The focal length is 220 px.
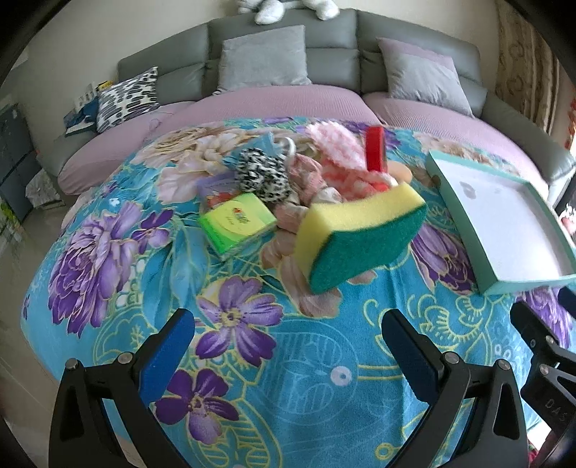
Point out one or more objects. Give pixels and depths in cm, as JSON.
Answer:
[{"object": "leopard-print scrunchie", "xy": [264, 175], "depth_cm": 20.6}, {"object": "pink fluffy cloth", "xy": [338, 151], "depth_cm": 22.0}, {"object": "red tape roll", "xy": [375, 148], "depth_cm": 17.5}, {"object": "green tissue pack", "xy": [237, 223], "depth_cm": 19.5}, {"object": "big yellow-and-green sponge", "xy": [360, 237], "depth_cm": 12.1}, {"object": "teal tray", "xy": [464, 230], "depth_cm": 18.5}]

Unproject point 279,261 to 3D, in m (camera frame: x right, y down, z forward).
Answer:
(-0.007, 0.012, 0.194)

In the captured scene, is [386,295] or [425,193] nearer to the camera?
[386,295]

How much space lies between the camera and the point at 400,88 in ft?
1.943

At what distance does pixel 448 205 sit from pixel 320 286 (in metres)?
0.207

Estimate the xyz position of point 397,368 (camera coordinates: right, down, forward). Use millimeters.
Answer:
(78, 85, 125)

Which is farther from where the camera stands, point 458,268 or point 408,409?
point 458,268

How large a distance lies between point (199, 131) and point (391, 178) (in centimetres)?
41.7

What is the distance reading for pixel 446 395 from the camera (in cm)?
4.3

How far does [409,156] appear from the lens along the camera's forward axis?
30.5cm

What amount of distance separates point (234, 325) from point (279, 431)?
0.281ft

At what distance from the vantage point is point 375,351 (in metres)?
0.136

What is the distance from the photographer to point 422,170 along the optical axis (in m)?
0.278

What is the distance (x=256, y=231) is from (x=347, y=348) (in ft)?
0.404

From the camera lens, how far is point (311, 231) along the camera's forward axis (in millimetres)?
122

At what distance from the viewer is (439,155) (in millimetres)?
261

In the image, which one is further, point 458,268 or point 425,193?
point 425,193

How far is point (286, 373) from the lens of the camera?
13.2 centimetres
